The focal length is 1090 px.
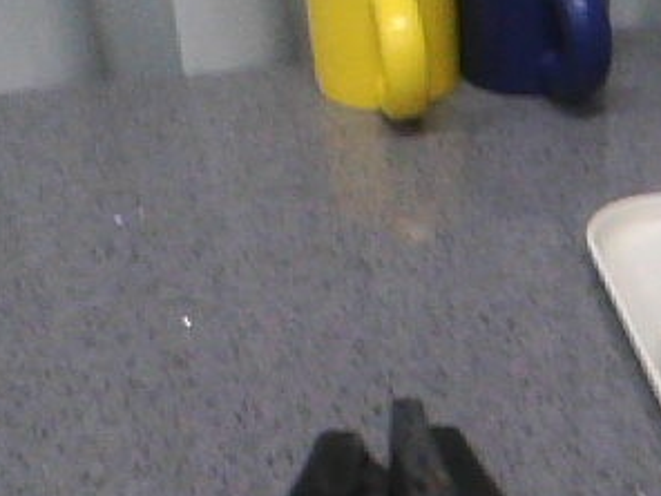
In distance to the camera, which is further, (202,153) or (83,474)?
(202,153)

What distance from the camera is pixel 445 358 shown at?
16.56 inches

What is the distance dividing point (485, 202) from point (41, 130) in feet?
0.923

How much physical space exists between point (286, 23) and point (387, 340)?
12.86 inches

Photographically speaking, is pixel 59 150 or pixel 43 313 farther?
pixel 59 150

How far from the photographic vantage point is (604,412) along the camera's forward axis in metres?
0.384

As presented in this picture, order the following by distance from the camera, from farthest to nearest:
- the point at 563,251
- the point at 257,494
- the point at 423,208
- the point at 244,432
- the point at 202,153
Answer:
the point at 202,153, the point at 423,208, the point at 563,251, the point at 244,432, the point at 257,494

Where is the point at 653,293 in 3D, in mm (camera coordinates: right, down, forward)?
(132, 19, 441)

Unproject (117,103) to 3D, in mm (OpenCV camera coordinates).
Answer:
(-130, -88, 680)

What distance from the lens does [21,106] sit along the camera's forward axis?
2.273 ft

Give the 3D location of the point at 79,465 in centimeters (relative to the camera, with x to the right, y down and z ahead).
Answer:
(-8.8, 7.7, 39.2)

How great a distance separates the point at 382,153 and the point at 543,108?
3.90 inches

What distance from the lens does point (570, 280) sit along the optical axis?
458 mm

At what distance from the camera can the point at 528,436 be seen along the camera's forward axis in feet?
1.236

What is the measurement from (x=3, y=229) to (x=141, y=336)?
0.443ft

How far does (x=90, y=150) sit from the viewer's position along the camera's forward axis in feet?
2.045

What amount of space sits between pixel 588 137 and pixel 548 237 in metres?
0.105

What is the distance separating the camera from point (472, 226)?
505mm

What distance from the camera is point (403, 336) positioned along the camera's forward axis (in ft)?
1.432

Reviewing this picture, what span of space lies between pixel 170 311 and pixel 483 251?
0.458 ft

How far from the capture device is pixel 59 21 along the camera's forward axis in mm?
697

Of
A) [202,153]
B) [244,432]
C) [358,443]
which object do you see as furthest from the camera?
[202,153]

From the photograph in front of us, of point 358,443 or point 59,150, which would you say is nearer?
point 358,443
